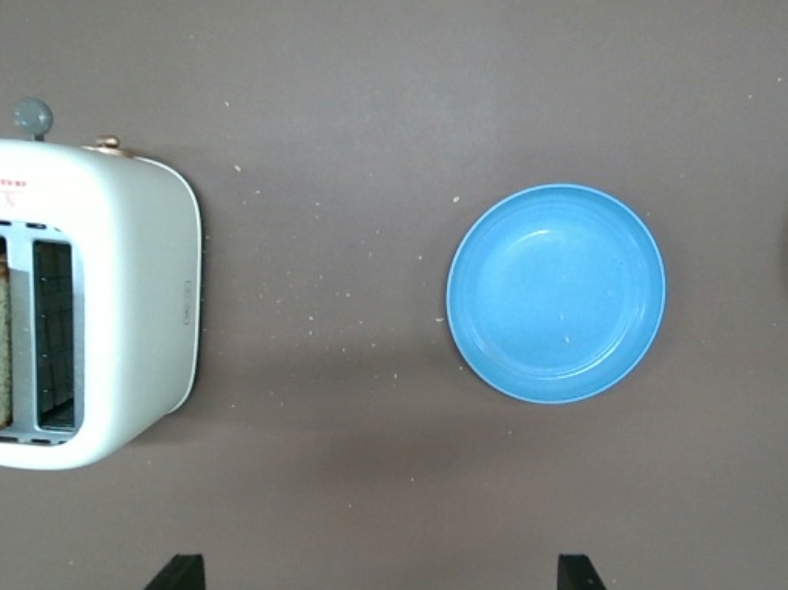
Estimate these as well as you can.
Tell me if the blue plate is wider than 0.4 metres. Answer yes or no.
no
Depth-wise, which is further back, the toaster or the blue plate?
blue plate
